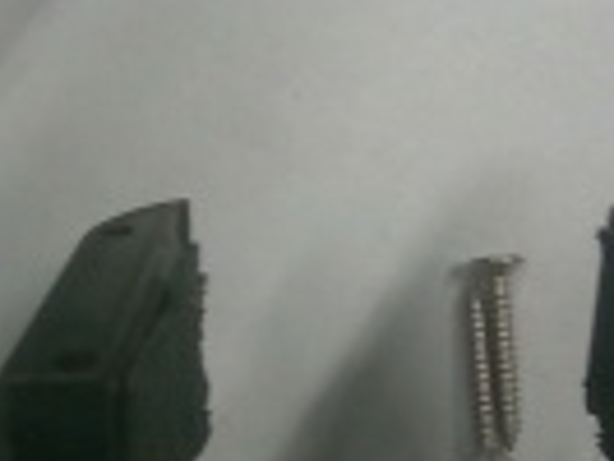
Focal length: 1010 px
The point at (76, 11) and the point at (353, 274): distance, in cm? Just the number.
5.1
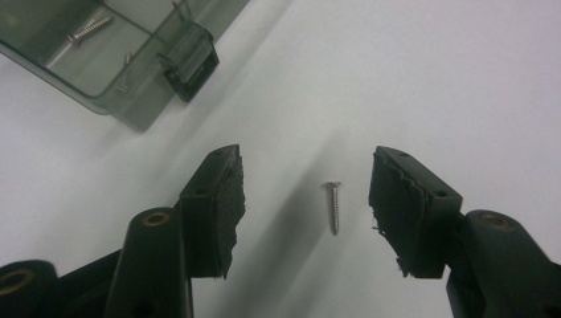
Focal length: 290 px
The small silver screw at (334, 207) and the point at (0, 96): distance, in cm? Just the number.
17.0
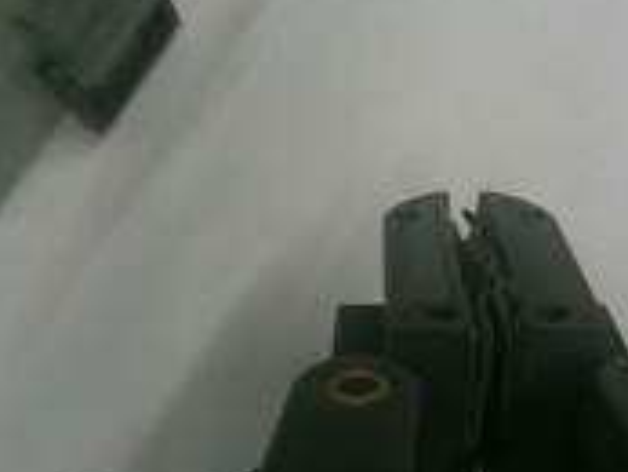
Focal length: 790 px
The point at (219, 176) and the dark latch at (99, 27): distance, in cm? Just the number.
3.5
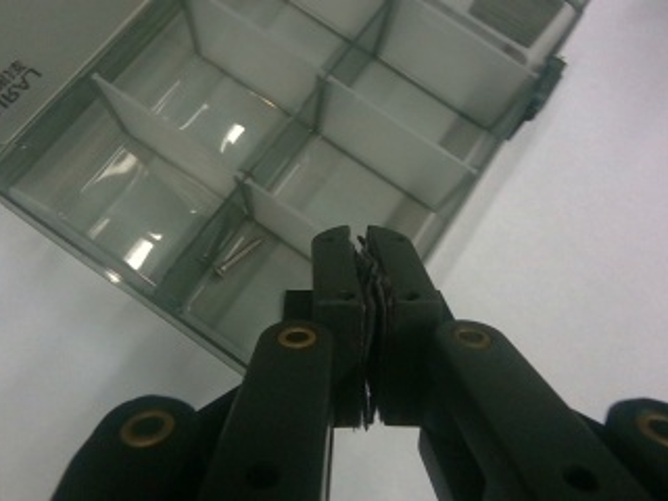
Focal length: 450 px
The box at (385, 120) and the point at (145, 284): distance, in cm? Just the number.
11.1
